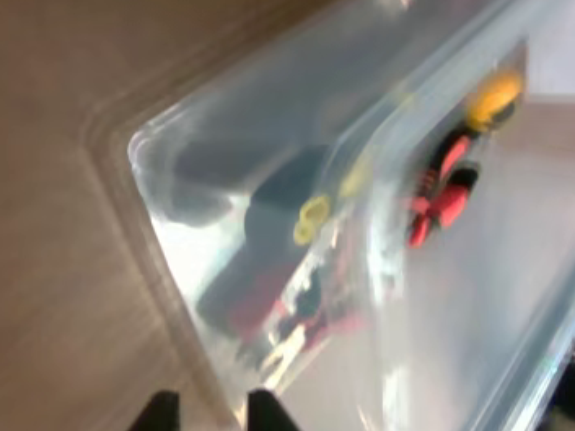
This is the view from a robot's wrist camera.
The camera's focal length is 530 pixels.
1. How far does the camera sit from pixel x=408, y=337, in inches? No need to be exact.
15 in
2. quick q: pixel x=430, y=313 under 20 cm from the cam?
no
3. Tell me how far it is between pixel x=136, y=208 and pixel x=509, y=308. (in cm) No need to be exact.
46 cm
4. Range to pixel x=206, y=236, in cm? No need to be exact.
21 cm
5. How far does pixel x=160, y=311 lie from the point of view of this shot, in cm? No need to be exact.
20 cm
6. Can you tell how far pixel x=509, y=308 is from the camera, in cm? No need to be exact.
55 cm
